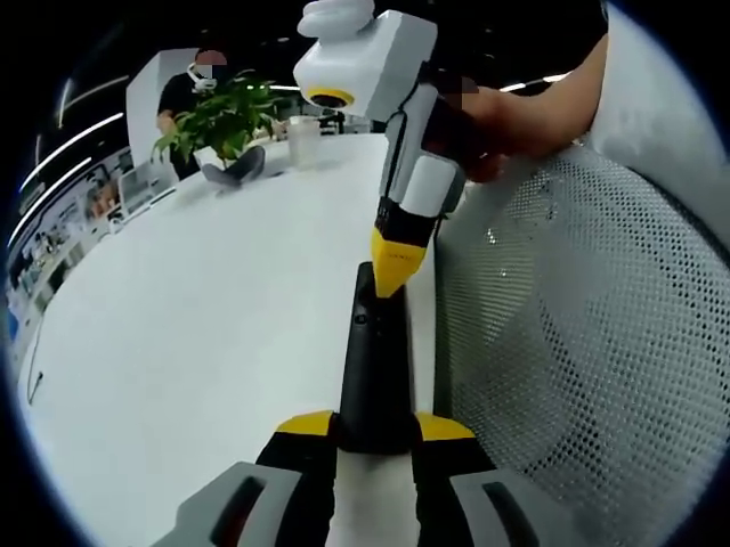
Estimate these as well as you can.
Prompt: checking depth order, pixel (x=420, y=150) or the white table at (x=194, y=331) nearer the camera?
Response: pixel (x=420, y=150)

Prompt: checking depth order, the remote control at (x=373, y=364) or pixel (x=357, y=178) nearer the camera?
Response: the remote control at (x=373, y=364)

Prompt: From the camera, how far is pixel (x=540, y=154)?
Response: 10.8 centimeters

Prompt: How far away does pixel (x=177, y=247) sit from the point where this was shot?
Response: 27.8 centimeters

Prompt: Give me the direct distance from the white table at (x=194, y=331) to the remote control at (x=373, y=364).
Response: 16.5 centimeters

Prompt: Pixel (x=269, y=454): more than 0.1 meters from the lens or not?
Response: nope

